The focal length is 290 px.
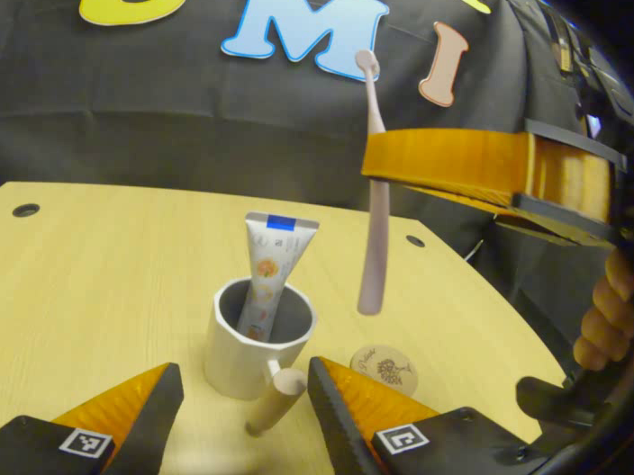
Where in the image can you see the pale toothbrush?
[375, 230]

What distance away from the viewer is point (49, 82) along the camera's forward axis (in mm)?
331

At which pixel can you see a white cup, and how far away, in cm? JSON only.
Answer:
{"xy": [244, 355], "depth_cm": 17.4}

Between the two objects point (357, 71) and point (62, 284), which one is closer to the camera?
point (62, 284)

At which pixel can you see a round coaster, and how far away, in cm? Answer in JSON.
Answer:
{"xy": [384, 368], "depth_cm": 31.0}

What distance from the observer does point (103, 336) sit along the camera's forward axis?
0.676ft

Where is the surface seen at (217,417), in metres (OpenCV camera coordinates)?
(-0.073, 0.175, 0.189)

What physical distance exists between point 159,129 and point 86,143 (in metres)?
0.180

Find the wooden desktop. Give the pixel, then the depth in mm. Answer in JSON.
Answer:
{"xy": [46, 292], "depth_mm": 211}

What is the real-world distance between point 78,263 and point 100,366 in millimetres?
180

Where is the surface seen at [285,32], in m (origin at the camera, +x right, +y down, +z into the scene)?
(-0.029, -0.504, 0.476)

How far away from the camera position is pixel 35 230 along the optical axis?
0.285 meters

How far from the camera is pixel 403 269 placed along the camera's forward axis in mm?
565

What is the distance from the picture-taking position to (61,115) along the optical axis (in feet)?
1.290

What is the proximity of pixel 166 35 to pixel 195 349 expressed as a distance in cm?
65.1

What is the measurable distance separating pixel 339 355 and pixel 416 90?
0.704 meters

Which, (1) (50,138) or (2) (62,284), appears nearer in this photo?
(2) (62,284)

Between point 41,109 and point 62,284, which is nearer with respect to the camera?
point 62,284

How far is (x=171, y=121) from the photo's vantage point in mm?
514

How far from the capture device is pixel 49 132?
1.312ft

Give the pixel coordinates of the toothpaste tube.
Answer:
(271, 262)

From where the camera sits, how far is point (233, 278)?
37.2 centimetres
